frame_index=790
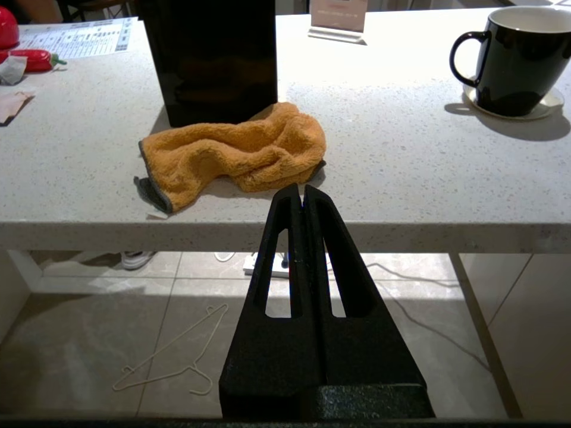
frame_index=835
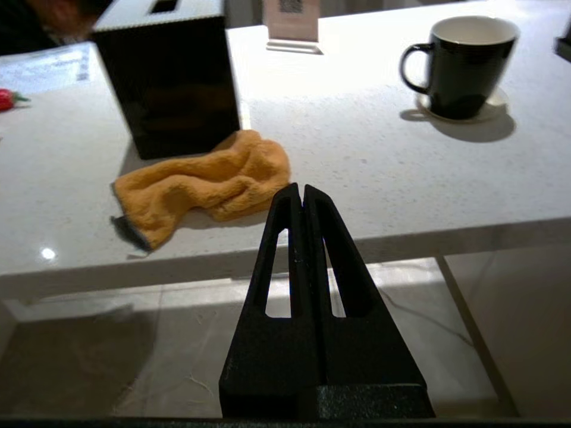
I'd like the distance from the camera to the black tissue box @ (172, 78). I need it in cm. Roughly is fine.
39 cm.

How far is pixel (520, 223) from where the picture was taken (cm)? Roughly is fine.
36 cm.

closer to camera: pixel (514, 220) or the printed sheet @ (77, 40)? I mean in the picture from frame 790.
Pixel (514, 220).

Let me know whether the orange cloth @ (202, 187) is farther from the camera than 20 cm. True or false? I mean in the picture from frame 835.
True.

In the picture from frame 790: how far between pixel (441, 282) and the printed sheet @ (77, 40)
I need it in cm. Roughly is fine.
120 cm.

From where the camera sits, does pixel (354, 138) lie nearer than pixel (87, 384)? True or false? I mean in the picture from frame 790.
True.

